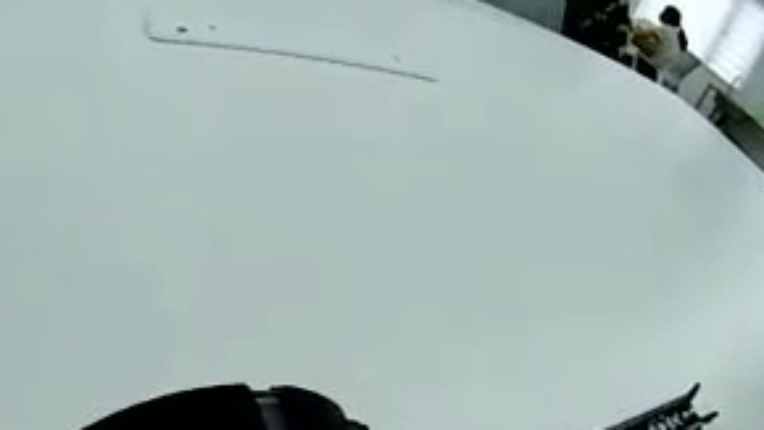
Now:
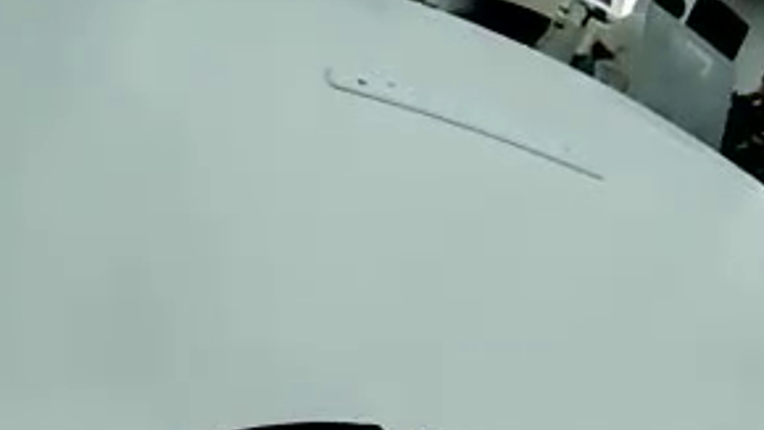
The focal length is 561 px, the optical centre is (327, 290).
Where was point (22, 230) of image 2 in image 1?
out of view
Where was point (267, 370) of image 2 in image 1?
[134, 336]
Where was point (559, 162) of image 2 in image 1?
[393, 72]
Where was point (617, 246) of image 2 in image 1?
[461, 146]
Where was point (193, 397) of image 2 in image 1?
[71, 378]
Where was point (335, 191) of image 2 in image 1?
[170, 144]
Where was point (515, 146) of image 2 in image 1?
[346, 64]
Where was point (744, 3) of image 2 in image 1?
out of view
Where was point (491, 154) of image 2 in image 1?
[322, 76]
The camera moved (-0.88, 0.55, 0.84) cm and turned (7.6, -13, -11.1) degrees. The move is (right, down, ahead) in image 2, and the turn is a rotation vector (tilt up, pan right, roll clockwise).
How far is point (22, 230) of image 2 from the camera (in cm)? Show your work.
In image 1: out of view, so can't triangulate
Estimated depth ≈ 21.2 cm
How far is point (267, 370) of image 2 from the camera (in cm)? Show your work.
In image 1: (134, 336)
Lens distortion: too large to triangulate
Estimated depth ≈ 20.1 cm
